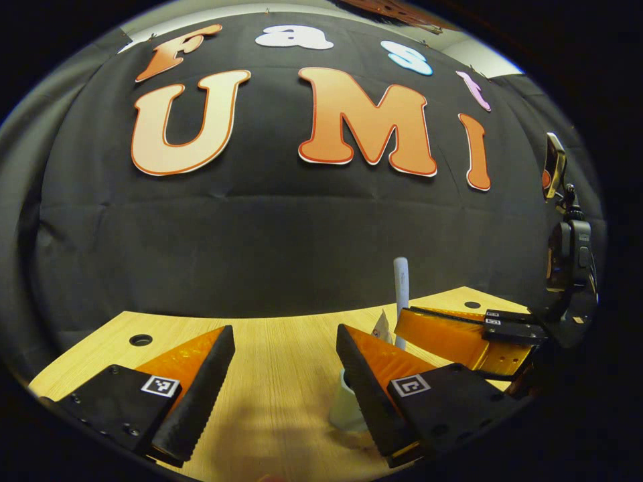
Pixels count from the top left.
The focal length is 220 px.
Q1. For this photo, is point x=384, y=114 or point x=140, y=213 closer to the camera? Reply in plain English.
A1. The closer one is point x=140, y=213.

Q2. how far is point x=274, y=371 from point x=190, y=240 in real life
Roughly is fine. Reply in plain English.
A2. It's about 0.35 m.

Q3. Depth of point x=190, y=240 from the viewer? Roughly is fine. Reply in plain English.
A3. Estimated at 0.41 m.

